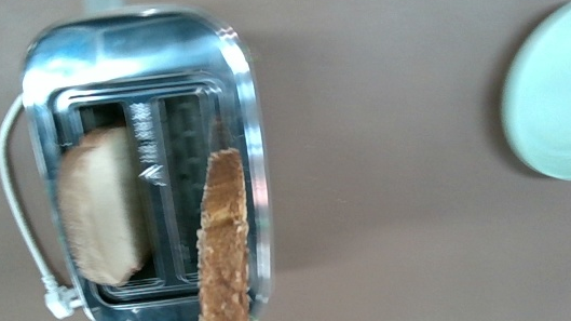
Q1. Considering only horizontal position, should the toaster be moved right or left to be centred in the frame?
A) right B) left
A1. A

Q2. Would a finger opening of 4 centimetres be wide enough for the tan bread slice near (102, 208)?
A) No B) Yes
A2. A

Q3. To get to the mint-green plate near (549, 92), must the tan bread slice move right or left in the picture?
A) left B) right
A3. B

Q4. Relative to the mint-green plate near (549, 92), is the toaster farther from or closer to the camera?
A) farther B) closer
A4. B

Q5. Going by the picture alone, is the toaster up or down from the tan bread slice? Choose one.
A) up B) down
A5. A

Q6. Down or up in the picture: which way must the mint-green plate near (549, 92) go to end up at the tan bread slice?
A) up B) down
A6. B

